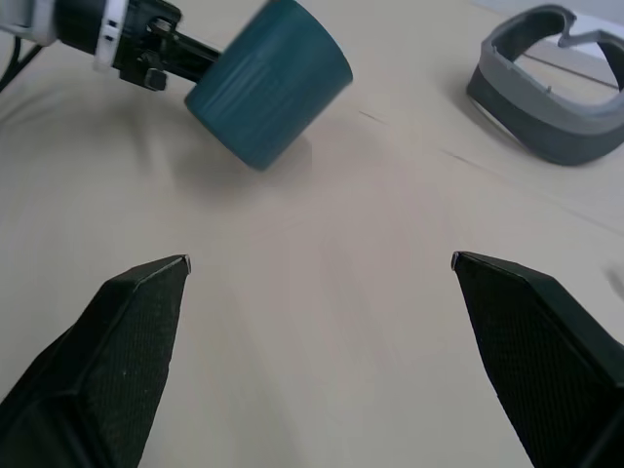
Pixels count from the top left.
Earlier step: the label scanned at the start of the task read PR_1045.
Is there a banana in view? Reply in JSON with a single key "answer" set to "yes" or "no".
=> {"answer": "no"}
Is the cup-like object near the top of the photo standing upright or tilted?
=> It is tilted.
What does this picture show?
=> Two dark gripper fingers reach over a pale surface, with a teal cup-like object next to a black and white mechanical arm and a grey curved ring-shaped object off to the right.
Seen from the camera, which is farther off, the surface at (471,307) or the mug at pixel (268,83)?
=> Between the surface at (471,307) and the mug at pixel (268,83), the object deeper in the scene is the mug at pixel (268,83).
What depth does the camera see the surface at (282,186) at?
=> The z-distance from the camera to the surface at (282,186) is 29.1 centimetres.
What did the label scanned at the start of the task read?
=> PR_1045
